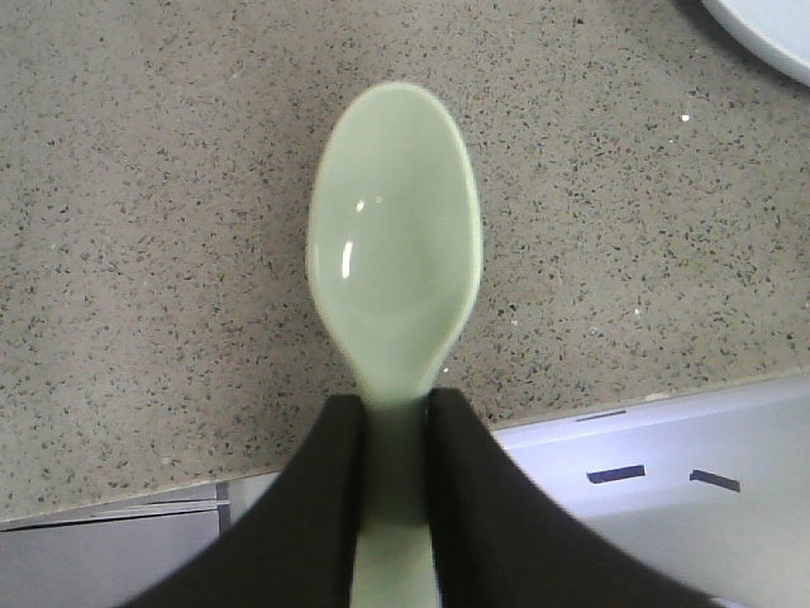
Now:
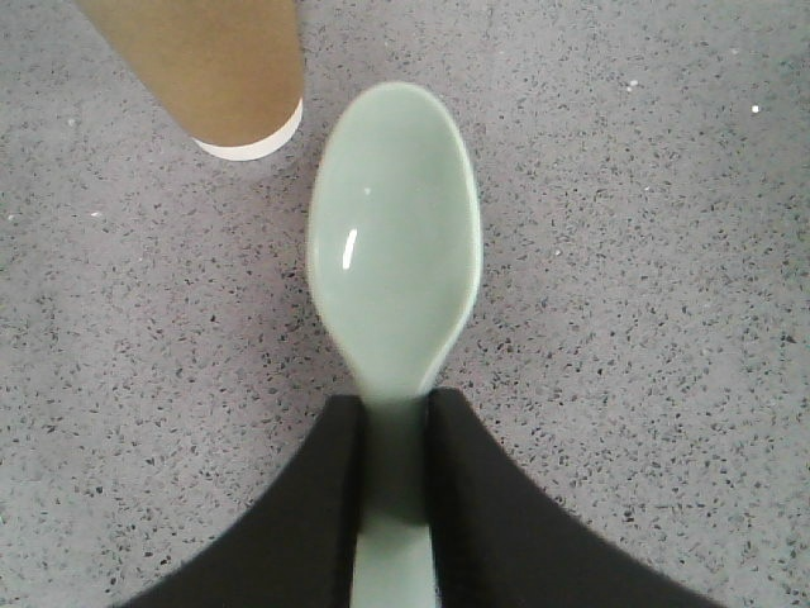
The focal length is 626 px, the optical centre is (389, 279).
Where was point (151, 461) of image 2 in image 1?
[50, 142]
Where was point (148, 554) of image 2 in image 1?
[49, 205]
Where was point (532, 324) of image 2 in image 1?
[369, 24]
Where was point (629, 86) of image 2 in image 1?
out of view
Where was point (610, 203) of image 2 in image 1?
out of view
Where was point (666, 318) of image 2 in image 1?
[479, 12]
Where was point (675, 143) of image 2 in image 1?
out of view
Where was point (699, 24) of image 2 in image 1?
out of view
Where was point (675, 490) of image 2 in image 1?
[481, 130]
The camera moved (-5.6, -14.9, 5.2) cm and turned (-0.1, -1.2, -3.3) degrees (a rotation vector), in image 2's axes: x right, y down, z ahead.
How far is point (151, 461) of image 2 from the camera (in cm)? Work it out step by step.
In image 1: (50, 142)
Lens distortion: small
With the camera's turn undone = (50, 142) rotated by (0.1, 1.2, 3.3) degrees = (75, 124)
Parallax in y = 124 - 461 = -337 px
Pixels from centre = 124 - 279 = -155 px
Depth = (focal length * move down - pixels from centre * move ahead) / parallax = (626 * (-14.9) - (-155) * 5.2) / (-337) = (-9327.4 - (-806)) / (-337) = -8521.4 / (-337) = 25.3 cm
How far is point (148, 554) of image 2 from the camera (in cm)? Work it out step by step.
In image 1: (49, 205)
Lens distortion: small
With the camera's turn undone = (49, 205) rotated by (0.1, 1.2, 3.3) degrees = (70, 186)
Parallax in y = 186 - 554 = -368 px
Pixels from centre = 186 - 279 = -93 px
Depth = (focal length * move down - pixels from centre * move ahead) / parallax = (626 * (-14.9) - (-93) * 5.2) / (-368) = (-9327.4 - (-483.6)) / (-368) = -8843.8 / (-368) = 24.0 cm
